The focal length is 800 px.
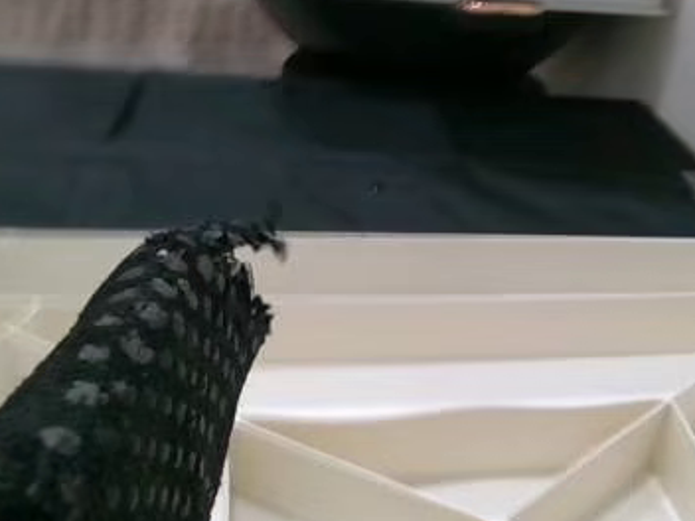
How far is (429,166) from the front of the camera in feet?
1.785

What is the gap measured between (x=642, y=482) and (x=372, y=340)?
12.4cm

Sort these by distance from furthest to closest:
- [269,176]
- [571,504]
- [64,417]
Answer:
[269,176]
[571,504]
[64,417]

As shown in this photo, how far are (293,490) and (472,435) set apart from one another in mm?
68

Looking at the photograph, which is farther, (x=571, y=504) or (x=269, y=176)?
(x=269, y=176)

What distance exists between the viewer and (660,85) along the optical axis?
25.29 inches

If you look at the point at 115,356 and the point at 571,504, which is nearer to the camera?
the point at 115,356

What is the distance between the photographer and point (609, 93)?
0.720 metres

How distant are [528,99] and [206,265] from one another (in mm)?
620

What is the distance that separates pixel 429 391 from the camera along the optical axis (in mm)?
330

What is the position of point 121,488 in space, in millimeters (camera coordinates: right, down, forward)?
(-18, 18, 68)

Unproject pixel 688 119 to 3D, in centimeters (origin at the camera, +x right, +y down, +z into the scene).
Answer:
(26.7, -11.1, 60.1)

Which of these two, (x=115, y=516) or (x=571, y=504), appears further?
(x=571, y=504)

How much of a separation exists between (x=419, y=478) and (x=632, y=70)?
516 mm

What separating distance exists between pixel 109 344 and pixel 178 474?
0.58 inches

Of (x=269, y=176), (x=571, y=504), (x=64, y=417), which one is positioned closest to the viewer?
(x=64, y=417)

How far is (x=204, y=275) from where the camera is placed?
3.47 inches

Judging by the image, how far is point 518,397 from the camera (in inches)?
12.98

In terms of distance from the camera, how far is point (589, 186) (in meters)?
0.530

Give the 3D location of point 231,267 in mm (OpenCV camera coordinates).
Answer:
(-13, 0, 94)

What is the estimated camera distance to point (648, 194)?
0.526 m

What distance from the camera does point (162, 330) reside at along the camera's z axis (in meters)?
0.077

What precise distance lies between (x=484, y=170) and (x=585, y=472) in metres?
0.298
